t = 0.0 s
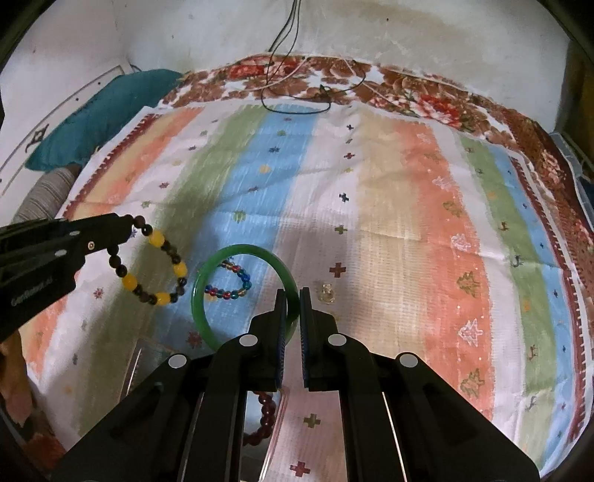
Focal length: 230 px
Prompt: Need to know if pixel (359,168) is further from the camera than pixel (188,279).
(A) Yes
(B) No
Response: A

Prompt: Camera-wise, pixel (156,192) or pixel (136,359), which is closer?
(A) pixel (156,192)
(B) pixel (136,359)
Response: B

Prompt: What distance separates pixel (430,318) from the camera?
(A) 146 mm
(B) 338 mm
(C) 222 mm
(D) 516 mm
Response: C

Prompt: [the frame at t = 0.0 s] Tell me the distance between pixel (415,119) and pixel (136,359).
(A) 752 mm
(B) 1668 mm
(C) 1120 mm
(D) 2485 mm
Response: A

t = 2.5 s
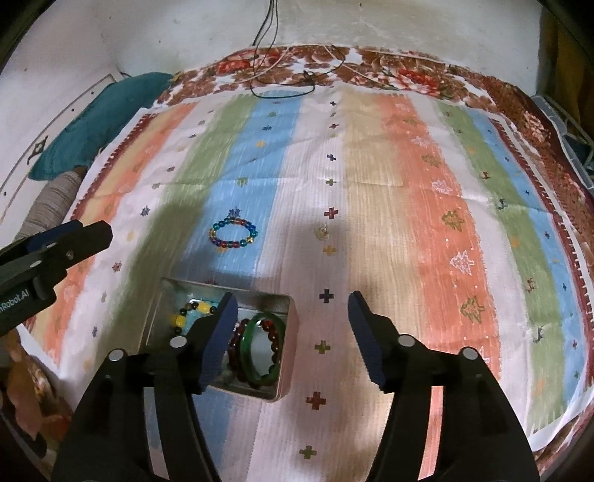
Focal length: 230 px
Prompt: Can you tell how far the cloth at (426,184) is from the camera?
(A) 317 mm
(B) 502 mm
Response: A

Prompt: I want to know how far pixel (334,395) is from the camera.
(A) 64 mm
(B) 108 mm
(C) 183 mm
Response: C

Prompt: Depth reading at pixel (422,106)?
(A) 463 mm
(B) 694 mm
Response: A

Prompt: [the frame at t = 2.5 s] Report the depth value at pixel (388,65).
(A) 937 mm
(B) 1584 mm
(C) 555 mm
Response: C

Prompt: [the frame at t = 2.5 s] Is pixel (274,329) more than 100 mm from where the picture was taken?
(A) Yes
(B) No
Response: A

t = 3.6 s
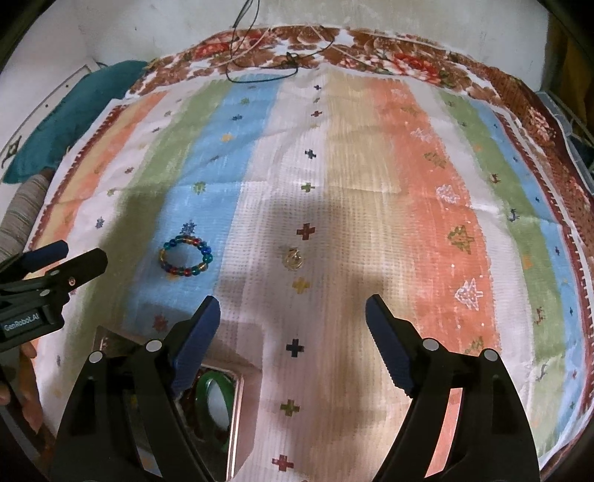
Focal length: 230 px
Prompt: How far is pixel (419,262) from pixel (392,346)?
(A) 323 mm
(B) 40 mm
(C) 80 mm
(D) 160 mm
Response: D

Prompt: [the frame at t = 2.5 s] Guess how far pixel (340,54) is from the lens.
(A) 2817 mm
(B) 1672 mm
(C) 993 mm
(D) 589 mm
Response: D

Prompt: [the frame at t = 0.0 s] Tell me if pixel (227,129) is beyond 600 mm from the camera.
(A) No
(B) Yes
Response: A

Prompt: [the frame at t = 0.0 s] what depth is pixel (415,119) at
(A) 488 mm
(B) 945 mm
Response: A

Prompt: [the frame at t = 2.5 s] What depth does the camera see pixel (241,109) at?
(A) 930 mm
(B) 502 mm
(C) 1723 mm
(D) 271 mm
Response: B

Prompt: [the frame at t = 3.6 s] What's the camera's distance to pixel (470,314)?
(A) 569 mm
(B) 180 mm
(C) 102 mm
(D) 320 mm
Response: B

